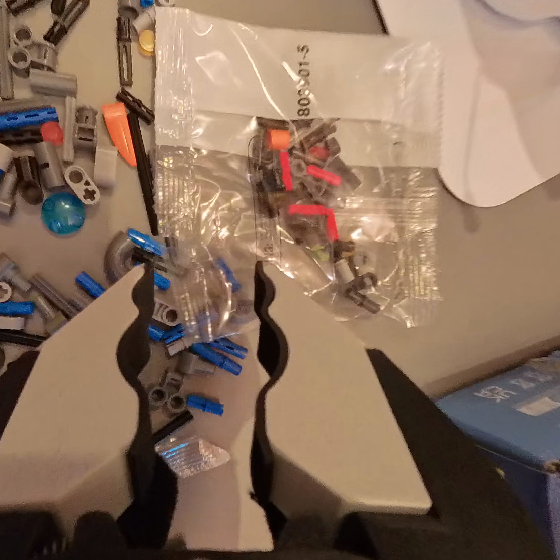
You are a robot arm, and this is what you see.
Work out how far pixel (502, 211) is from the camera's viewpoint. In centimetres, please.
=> It's 23.1 centimetres away.
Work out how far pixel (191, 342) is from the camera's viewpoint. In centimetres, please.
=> It's 15.8 centimetres away.
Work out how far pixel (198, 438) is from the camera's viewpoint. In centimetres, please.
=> It's 16.3 centimetres away.
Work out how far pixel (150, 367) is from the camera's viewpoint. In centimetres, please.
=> It's 15.6 centimetres away.
